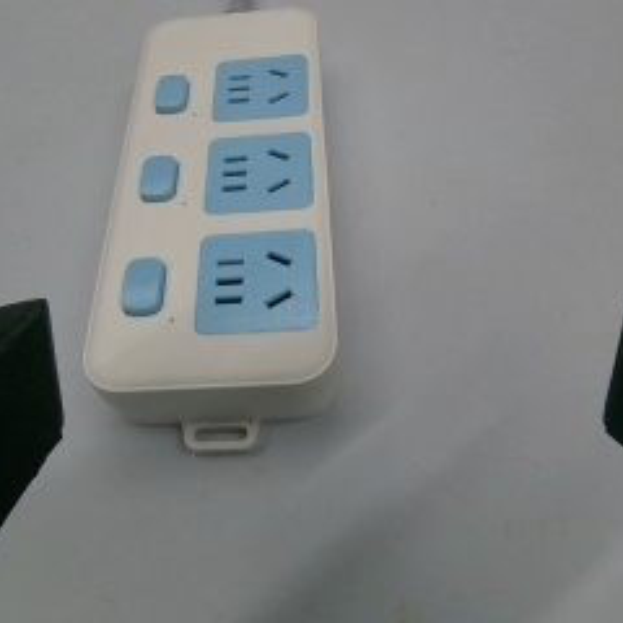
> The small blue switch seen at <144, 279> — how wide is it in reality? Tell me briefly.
Approximately 12 millimeters.
